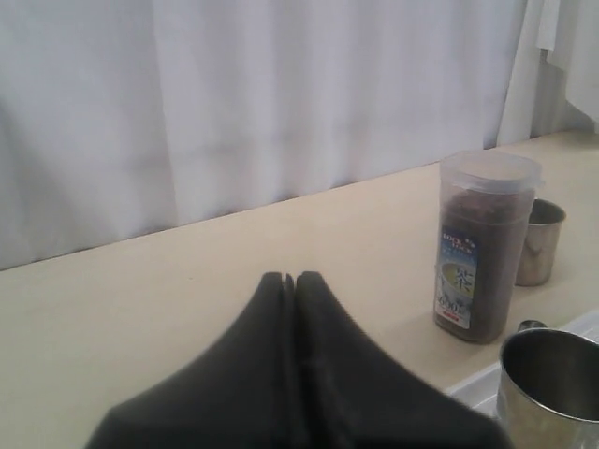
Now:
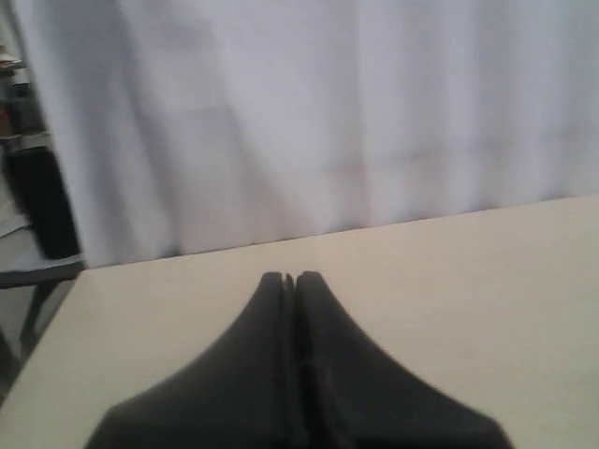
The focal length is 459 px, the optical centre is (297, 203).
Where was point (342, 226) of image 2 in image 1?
[149, 228]
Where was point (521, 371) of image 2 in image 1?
hidden
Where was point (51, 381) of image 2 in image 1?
out of view
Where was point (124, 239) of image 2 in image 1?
out of view
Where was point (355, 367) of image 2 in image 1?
on the gripper
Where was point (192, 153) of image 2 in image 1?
out of view
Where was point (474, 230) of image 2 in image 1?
[281, 219]
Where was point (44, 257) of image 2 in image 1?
out of view
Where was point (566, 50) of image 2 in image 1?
[347, 48]
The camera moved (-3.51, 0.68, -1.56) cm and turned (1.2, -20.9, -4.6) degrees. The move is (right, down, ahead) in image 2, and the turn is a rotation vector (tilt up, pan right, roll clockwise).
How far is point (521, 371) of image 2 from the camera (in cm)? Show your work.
Same point in image 1: hidden, so can't triangulate
Estimated depth ≈ 40.8 cm
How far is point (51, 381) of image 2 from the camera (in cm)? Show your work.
Same point in image 1: out of view, so can't triangulate
Estimated depth ≈ 46.3 cm
